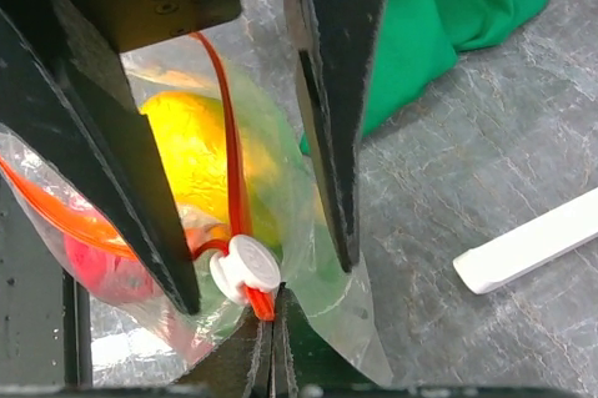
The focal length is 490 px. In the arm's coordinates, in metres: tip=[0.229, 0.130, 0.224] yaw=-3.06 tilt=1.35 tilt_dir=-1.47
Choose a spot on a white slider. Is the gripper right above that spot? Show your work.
White slider: at (249, 265)
Spot straight below the gripper: (274, 306)
Gap right in the picture ≈ -0.004 m
Gap up in the picture ≈ 0.002 m
Picture right, in the arm's axes = (cos(yaw), sin(yaw)) = (cos(-3.06), sin(-3.06)) = (-0.997, -0.082)
Picture up, in the arm's axes = (-sin(yaw), cos(yaw)) = (0.082, -0.997)
Move = gap right * picture right + gap up * picture up = -0.004 * (-0.997, -0.082) + 0.002 * (0.082, -0.997) = (0.004, -0.002) m
Goal = tip + move = (0.229, 0.130) + (0.004, -0.002) = (0.233, 0.128) m
Distance to move = sqrt(0.004^2 + (-0.002)^2) = 0.004 m
Lined up (within 0.02 m)? 0.004 < 0.02, so yes
